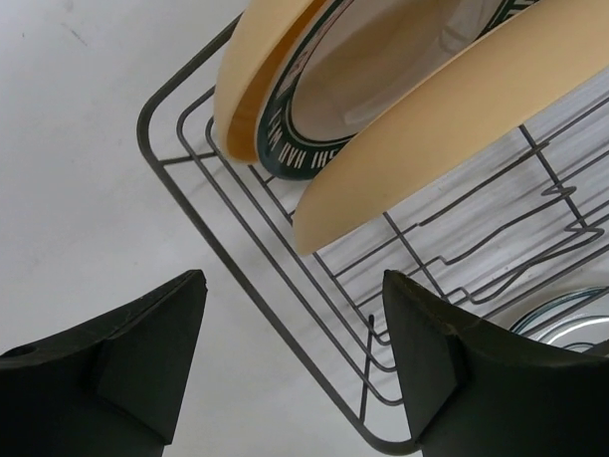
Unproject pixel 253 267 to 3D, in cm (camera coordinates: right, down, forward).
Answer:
(-4.4, 3.3, 33.1)

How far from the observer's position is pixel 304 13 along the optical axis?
122mm

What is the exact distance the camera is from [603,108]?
0.899ft

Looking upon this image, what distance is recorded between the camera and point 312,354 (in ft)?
1.12

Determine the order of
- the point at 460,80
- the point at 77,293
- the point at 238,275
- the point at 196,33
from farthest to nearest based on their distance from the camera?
the point at 77,293 > the point at 196,33 > the point at 238,275 > the point at 460,80

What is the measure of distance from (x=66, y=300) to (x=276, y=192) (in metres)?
0.23

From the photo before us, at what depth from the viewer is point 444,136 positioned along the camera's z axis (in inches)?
4.31

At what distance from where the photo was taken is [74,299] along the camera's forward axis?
0.36 meters

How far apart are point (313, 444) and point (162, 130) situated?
0.31 meters

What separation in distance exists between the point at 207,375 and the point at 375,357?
0.514 ft

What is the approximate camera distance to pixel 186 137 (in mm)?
313

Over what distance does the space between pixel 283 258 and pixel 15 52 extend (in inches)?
10.69

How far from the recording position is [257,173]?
0.31 metres

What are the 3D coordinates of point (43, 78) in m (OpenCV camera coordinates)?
(-0.212, -0.122, 0.316)

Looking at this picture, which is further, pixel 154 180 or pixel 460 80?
pixel 154 180

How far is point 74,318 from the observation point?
1.192 ft

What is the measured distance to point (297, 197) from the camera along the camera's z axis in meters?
0.31

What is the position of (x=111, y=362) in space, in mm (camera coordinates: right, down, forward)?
(-41, 28, 81)

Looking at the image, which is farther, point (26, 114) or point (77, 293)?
point (77, 293)

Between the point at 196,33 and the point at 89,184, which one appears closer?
the point at 196,33

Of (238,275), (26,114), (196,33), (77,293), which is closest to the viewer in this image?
(238,275)

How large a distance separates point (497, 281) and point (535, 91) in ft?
0.80

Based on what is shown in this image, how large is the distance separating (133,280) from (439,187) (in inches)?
10.72
